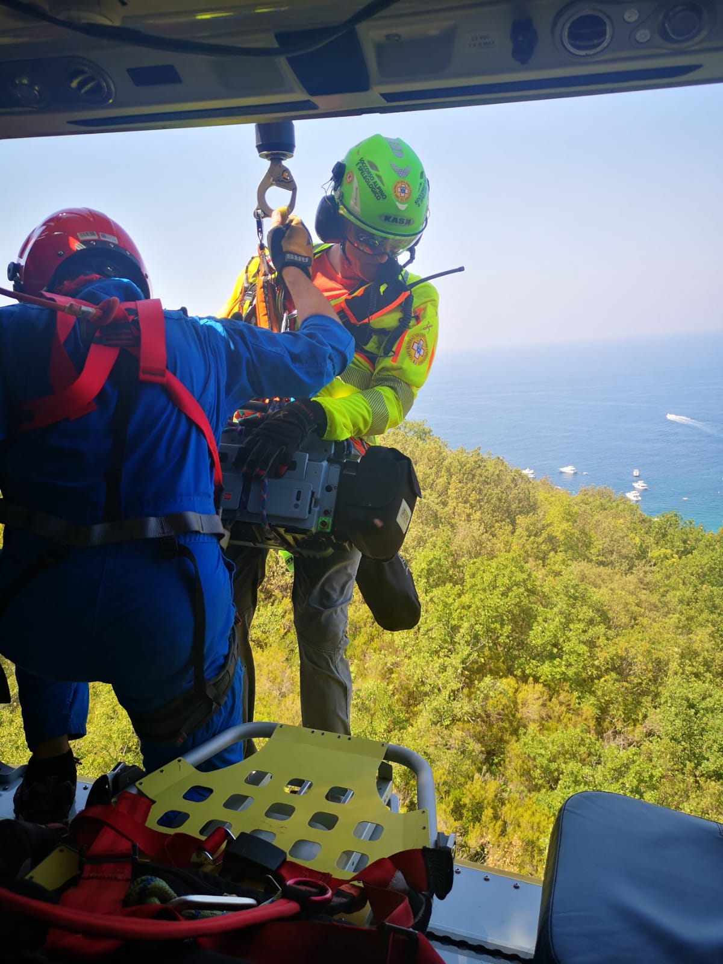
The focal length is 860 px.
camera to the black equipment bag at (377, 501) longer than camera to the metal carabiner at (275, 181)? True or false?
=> False
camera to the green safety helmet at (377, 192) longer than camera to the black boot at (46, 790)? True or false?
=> True
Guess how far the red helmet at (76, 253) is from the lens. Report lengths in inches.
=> 60.3 inches
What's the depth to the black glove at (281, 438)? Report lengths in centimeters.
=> 168.9 centimeters
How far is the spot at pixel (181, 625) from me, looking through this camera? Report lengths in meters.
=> 1.415 meters
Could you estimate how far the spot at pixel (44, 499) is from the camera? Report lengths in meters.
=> 1.384 meters
